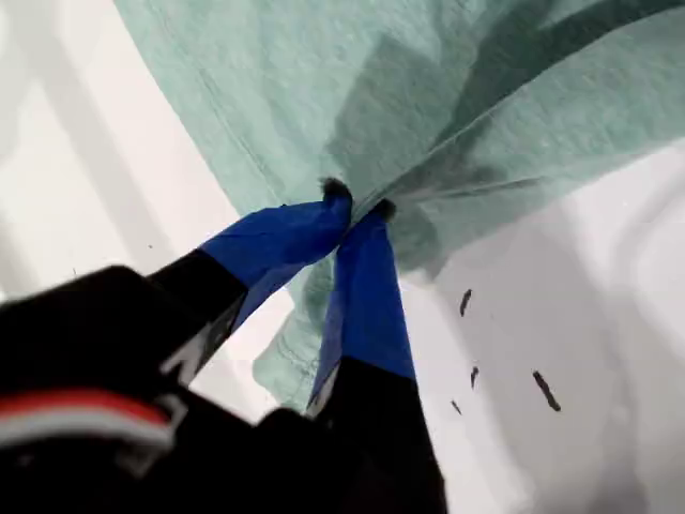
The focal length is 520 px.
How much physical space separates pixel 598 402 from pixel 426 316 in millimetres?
71

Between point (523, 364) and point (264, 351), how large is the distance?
0.467 ft

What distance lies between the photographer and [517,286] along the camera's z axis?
0.197 meters

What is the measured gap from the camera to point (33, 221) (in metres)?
0.360

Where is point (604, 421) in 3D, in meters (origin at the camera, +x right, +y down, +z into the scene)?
(0.100, 0.062, 0.201)

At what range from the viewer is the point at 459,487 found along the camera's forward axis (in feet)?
0.827

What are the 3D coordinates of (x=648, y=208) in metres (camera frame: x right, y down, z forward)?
(0.097, -0.015, 0.166)

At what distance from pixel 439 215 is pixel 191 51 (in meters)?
0.128

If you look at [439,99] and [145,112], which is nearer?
[439,99]

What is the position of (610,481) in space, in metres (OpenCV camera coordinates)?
(0.107, 0.089, 0.209)

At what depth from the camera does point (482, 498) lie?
247 mm

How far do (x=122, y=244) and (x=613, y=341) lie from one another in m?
0.266

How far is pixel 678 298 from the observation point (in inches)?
6.75

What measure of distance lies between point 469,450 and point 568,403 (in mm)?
56

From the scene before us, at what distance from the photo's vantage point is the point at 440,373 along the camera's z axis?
232mm

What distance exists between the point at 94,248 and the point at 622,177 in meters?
0.299

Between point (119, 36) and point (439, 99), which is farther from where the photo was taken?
point (119, 36)

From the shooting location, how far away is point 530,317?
7.87 inches

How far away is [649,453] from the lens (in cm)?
19.6

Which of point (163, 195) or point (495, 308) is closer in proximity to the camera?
point (495, 308)

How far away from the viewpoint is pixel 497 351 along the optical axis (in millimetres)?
213
